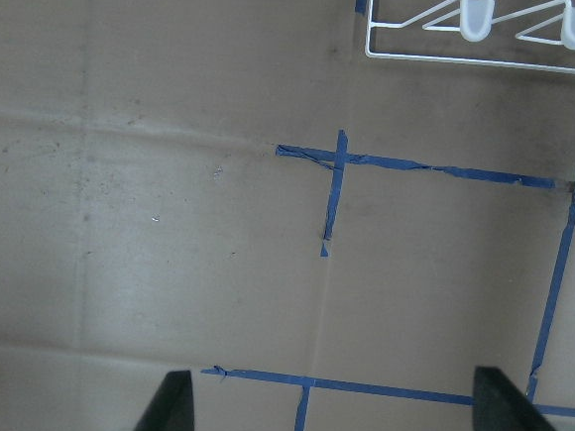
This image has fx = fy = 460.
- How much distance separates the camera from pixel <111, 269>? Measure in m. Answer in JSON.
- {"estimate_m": 0.479}
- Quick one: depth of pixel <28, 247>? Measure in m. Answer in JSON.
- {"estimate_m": 0.477}
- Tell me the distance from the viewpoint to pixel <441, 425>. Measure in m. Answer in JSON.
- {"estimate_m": 0.501}
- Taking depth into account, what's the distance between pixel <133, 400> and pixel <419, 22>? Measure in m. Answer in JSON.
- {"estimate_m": 0.487}
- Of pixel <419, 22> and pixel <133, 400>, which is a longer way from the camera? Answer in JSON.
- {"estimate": "pixel <133, 400>"}
